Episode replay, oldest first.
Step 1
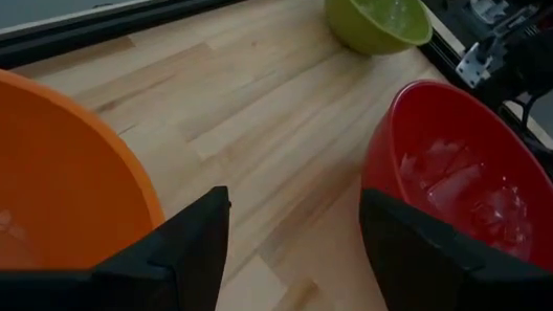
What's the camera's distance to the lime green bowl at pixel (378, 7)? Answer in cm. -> 55.1cm
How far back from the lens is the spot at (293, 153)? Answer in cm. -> 38.2cm
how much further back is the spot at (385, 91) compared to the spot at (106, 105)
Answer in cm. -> 23.0cm
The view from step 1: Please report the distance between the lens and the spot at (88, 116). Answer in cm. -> 19.7cm
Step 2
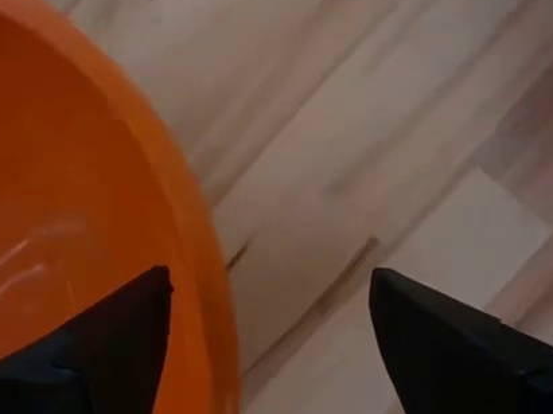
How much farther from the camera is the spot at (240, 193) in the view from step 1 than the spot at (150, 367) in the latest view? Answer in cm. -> 24.2cm
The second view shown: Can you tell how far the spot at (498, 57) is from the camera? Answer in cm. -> 19.3cm
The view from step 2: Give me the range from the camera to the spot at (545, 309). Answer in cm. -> 18.8cm
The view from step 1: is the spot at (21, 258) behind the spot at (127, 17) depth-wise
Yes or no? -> No
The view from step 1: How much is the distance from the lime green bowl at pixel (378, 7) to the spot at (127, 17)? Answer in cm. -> 39.7cm
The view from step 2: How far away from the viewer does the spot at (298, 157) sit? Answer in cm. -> 19.4cm
